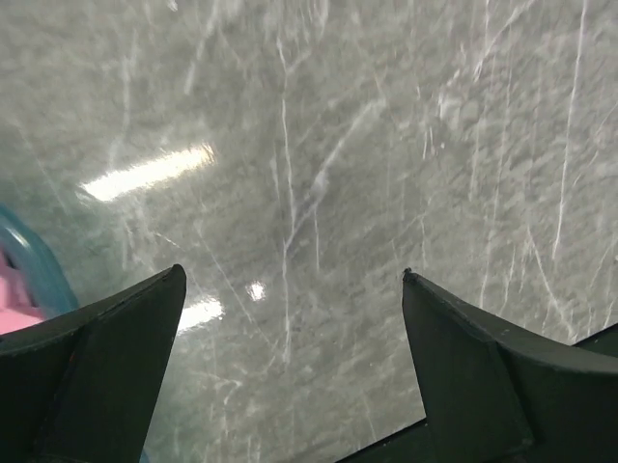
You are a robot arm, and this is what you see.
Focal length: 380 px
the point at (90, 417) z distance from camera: 8.6 cm
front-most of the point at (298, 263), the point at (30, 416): the point at (30, 416)
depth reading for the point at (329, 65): 31.9 cm
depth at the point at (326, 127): 32.5 cm
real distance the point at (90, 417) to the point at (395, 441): 36.0 cm
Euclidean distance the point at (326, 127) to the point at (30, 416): 29.4 cm
